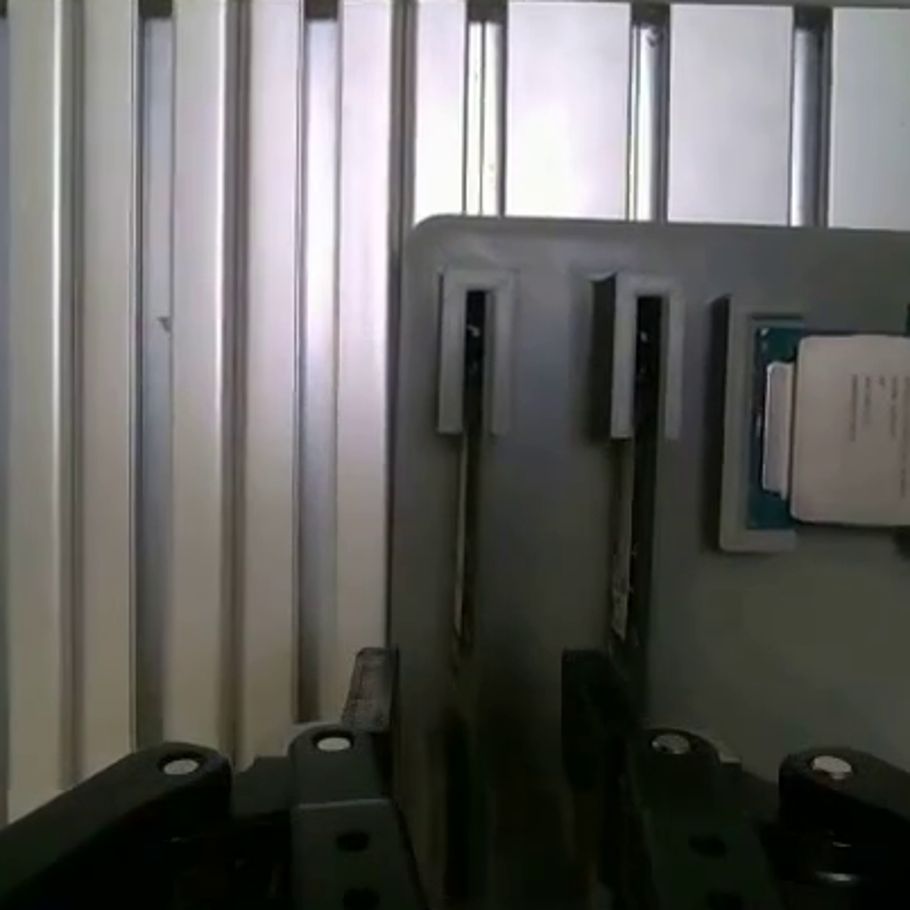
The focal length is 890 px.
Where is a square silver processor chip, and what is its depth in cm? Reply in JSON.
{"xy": [877, 397], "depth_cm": 19.5}
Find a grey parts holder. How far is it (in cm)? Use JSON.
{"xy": [576, 413], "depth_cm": 20.9}
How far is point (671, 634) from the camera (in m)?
0.211
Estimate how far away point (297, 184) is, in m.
0.217
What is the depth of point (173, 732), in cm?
21.9
